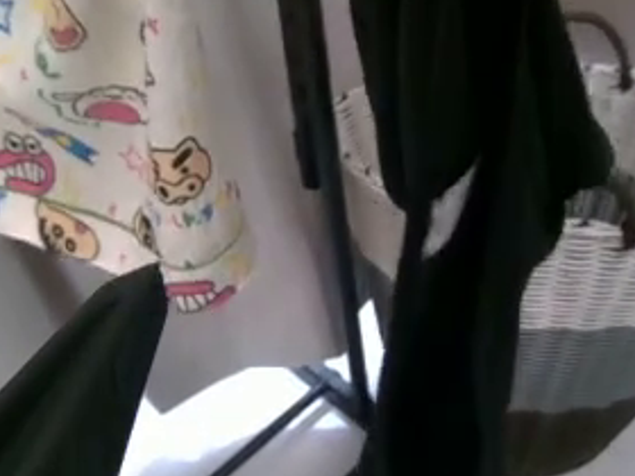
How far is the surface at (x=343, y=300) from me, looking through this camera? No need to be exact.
Maybe 93 cm.
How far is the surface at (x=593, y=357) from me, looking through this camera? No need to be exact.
Maybe 78 cm.
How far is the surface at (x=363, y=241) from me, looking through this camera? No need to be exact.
Maybe 83 cm.
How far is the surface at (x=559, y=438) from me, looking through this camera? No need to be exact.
Maybe 89 cm.
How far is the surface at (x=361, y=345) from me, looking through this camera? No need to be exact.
Maybe 96 cm.
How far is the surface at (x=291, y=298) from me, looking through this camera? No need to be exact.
Maybe 101 cm.
